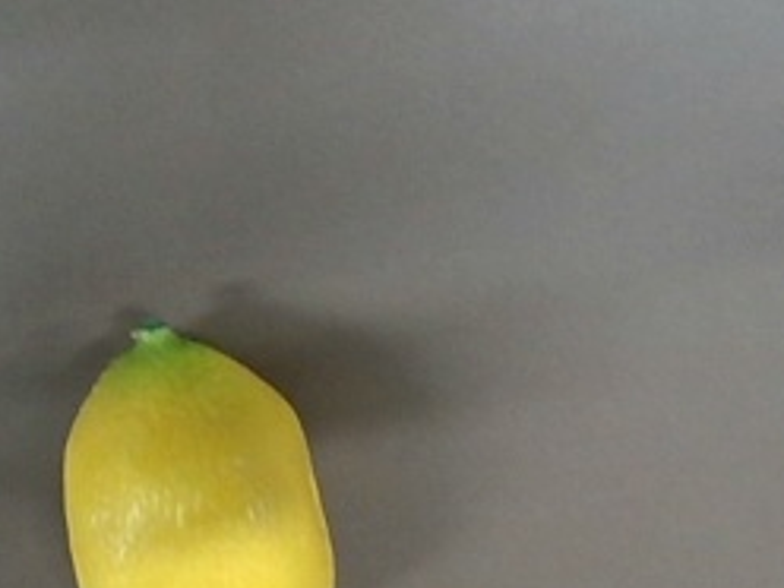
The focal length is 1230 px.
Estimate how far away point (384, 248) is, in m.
0.308
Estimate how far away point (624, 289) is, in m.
0.311
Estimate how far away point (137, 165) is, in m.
0.301
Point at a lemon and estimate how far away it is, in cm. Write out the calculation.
Pixel: (194, 520)
Opposite edges: (68, 542), (316, 480)
Apparent span = √((316 - 68)² + (542 - 480)²) = 256 px
Actual span ≈ 5.8 cm
Depth = focal length · actual span / apparent span = 1230 · 5.8 / 256 = 27.9 cm
